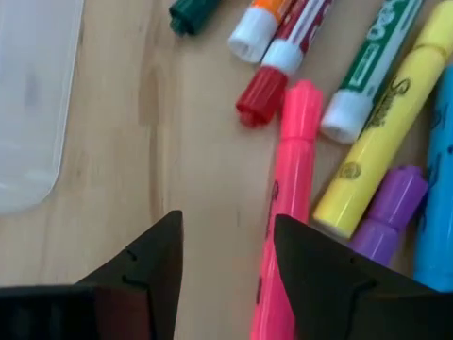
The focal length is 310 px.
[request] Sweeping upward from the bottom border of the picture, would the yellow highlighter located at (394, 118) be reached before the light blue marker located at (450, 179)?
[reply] No
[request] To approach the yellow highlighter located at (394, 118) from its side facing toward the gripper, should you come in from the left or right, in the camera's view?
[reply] Left
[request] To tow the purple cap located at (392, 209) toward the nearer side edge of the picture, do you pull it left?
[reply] No
